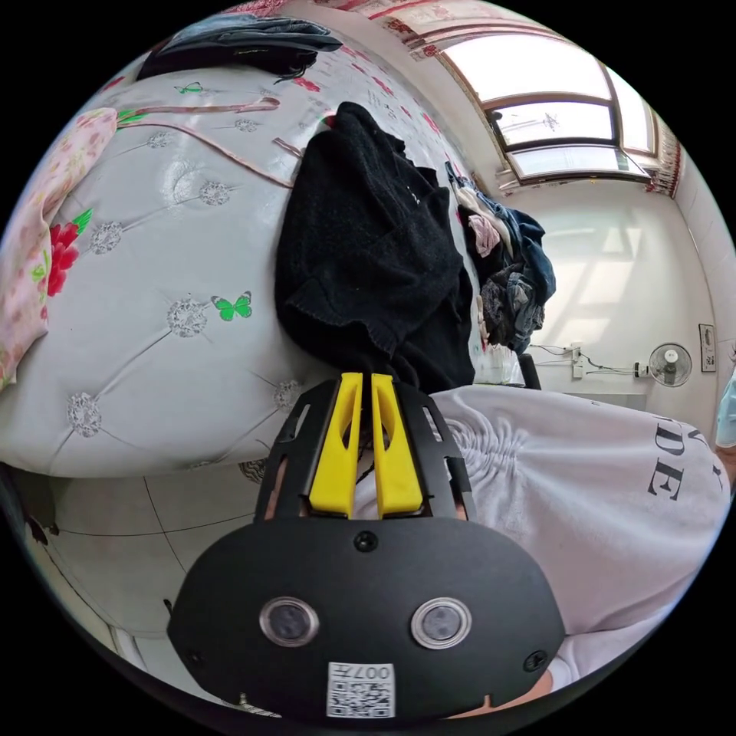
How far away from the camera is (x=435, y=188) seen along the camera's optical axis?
610 mm

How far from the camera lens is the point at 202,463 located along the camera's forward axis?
0.669ft

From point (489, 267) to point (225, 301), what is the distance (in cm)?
140.2

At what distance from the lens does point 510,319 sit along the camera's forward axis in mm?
1172

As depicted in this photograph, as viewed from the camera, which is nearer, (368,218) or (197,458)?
(197,458)

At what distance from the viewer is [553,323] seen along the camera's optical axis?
2024 millimetres

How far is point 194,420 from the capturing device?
0.190m

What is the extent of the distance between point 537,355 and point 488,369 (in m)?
1.738

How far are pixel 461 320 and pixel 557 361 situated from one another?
2361 millimetres

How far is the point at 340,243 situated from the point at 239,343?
0.823 ft

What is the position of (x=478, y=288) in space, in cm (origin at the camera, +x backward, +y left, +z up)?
(-111.6, -62.5, 50.1)

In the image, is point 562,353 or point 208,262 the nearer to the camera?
point 208,262

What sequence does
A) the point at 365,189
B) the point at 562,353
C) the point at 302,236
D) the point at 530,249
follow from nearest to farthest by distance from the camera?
the point at 302,236 → the point at 365,189 → the point at 530,249 → the point at 562,353

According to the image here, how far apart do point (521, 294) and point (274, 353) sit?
139.3 cm

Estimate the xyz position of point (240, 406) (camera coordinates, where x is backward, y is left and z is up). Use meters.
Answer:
(-0.232, 0.159, -0.039)

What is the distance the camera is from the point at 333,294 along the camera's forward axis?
0.298 meters

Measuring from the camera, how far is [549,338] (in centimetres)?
209.4

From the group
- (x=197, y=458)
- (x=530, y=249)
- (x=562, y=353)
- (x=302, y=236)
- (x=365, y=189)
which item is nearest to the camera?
(x=197, y=458)

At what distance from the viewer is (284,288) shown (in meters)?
0.275

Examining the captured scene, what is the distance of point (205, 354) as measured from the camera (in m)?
0.201

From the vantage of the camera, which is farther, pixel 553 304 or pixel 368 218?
pixel 553 304

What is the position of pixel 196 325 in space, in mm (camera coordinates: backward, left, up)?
(-193, 198, 55)

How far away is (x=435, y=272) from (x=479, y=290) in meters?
0.817
